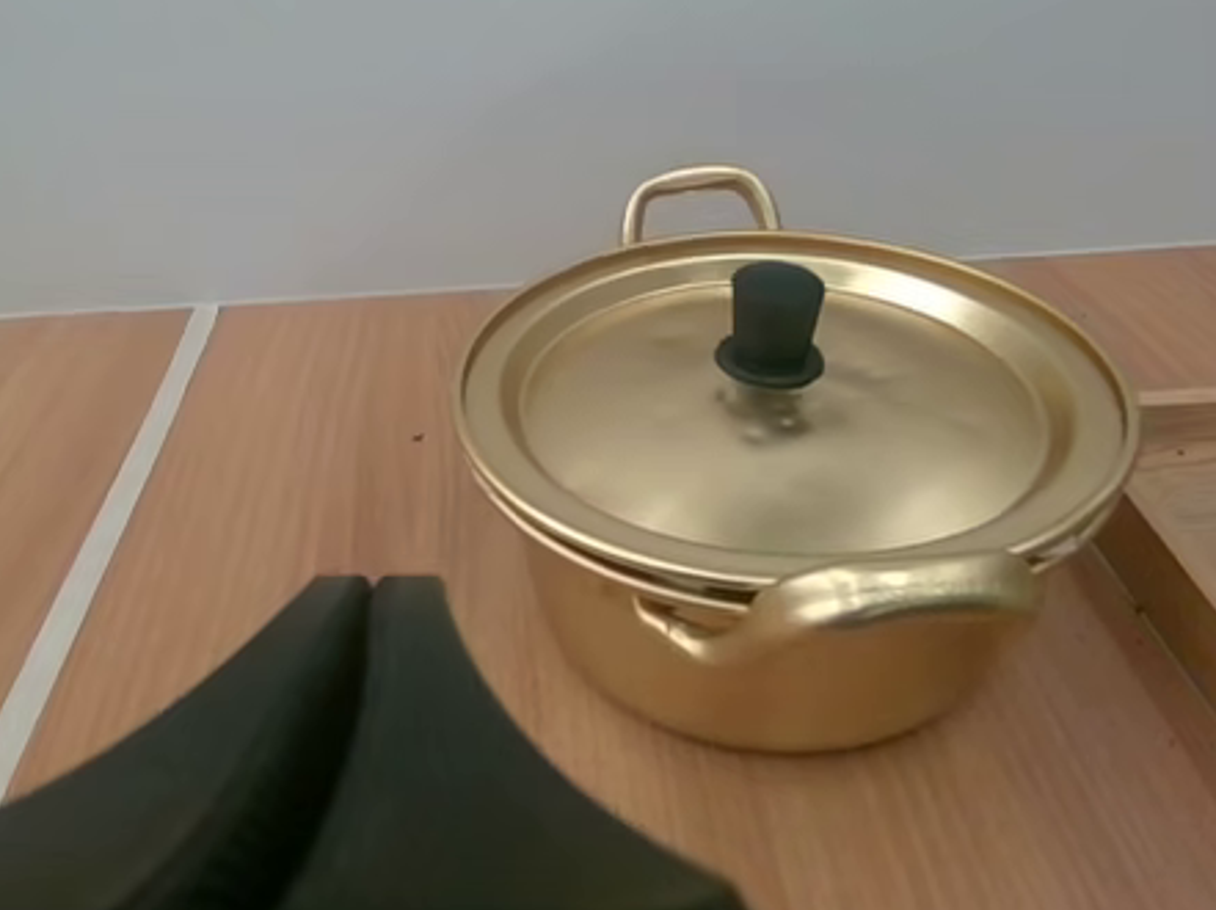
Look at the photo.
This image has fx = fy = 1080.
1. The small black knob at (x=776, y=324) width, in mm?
Approx. 20 mm
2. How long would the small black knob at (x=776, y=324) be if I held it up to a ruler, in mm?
Approx. 32 mm
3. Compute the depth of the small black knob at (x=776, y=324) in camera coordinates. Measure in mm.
Approx. 266 mm
